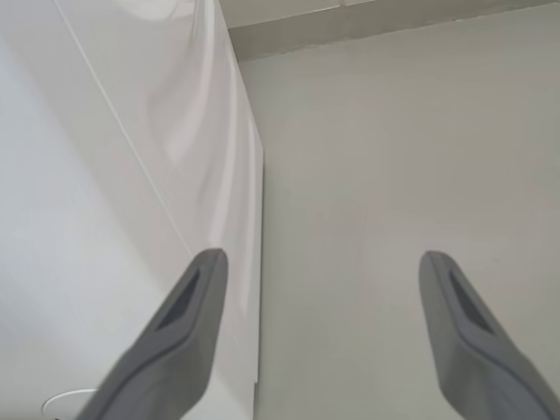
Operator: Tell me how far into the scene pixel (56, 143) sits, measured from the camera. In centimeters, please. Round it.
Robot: 21 centimeters
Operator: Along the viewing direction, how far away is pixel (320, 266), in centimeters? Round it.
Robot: 57 centimeters
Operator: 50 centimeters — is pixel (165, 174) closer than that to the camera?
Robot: Yep
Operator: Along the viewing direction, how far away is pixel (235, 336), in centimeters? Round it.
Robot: 42 centimeters
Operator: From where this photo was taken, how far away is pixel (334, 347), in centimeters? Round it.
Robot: 49 centimeters
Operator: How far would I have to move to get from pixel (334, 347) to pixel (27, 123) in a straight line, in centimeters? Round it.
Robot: 37 centimeters
